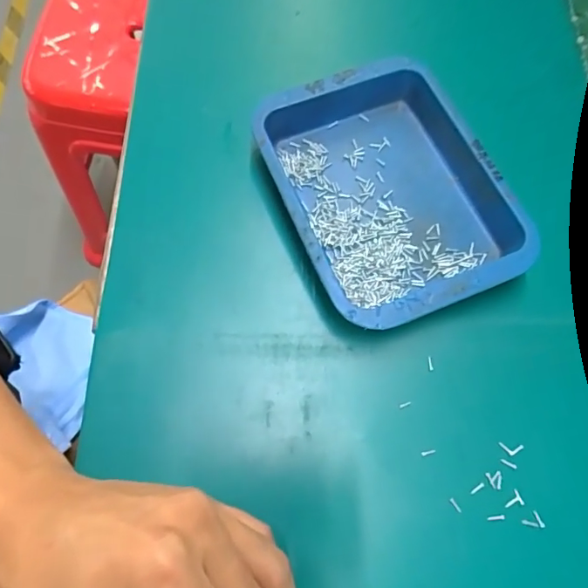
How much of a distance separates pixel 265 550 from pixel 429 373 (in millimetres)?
122

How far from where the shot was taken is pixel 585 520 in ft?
0.784

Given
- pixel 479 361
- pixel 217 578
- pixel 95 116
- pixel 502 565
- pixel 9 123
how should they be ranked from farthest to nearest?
pixel 9 123
pixel 95 116
pixel 479 361
pixel 502 565
pixel 217 578

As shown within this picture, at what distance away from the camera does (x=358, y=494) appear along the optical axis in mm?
244

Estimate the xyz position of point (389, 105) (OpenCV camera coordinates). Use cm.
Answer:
(6.2, -12.2, 31.8)

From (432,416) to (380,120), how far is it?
18.7 centimetres

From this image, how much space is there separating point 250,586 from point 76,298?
1.226ft

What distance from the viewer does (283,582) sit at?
0.650 feet

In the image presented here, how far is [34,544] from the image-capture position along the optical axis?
7.01 inches

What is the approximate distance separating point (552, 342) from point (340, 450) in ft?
0.425

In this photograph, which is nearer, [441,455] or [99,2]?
[441,455]

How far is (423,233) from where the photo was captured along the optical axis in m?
0.286

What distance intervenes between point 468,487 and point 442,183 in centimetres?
17.2

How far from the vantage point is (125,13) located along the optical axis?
2.334 feet

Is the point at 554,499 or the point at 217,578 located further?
the point at 554,499

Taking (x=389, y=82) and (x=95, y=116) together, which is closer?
(x=389, y=82)

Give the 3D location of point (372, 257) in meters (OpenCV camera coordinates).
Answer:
(0.044, -0.021, 0.279)

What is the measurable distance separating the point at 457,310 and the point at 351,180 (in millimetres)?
100

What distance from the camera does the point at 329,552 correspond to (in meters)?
0.238

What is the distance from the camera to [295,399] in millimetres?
257

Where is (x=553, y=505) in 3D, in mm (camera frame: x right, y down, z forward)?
(128, 104, 241)

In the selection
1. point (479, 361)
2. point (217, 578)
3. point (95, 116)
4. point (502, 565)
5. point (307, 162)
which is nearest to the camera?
point (217, 578)

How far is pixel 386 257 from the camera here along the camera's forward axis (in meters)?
0.279
